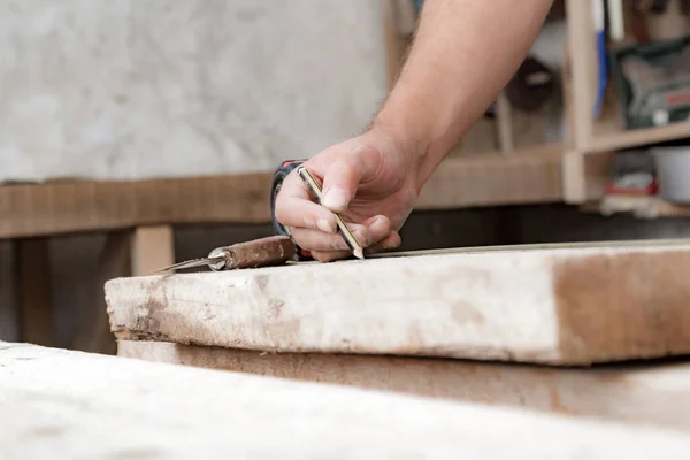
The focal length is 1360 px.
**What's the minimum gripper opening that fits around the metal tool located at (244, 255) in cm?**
3 cm

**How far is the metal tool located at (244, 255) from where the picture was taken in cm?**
160 cm

